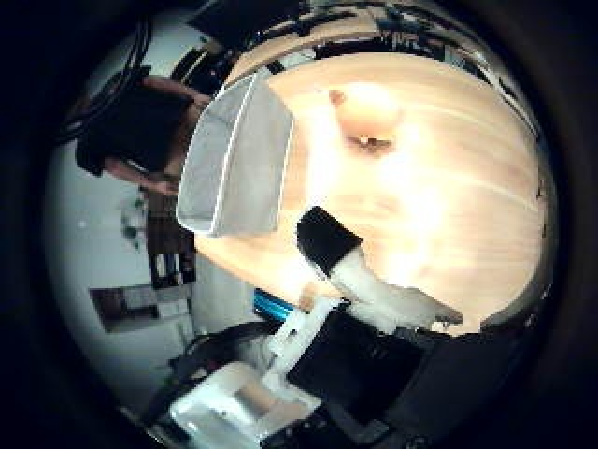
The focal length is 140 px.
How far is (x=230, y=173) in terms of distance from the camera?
0.20 metres

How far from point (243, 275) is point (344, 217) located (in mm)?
330

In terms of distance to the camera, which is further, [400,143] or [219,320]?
[219,320]

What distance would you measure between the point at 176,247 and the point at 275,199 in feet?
8.17

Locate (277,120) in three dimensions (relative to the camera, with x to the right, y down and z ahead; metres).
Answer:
(-0.048, -0.227, 0.274)

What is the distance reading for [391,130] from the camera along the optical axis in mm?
179

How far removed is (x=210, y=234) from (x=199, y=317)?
3.50 metres

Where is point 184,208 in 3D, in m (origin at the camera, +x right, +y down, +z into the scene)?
(-0.315, -0.033, 0.316)

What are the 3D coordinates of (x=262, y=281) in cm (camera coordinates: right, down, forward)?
(-9.7, 16.3, 35.1)

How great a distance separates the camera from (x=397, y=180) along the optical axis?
0.706 feet

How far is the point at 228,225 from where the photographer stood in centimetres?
21.5

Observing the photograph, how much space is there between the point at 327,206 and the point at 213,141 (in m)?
0.39

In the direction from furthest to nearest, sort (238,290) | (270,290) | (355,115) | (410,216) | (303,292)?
(238,290) → (270,290) → (303,292) → (410,216) → (355,115)

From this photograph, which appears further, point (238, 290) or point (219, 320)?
point (219, 320)

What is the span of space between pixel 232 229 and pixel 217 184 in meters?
0.26

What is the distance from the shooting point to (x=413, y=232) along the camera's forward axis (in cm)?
19.8

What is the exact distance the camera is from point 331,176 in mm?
276

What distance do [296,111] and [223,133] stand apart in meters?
0.24

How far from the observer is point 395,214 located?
21.6 centimetres

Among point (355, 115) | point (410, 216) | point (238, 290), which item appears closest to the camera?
point (355, 115)

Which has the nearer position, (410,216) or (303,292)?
(410,216)

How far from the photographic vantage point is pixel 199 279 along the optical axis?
2115 mm

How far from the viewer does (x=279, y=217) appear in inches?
13.09
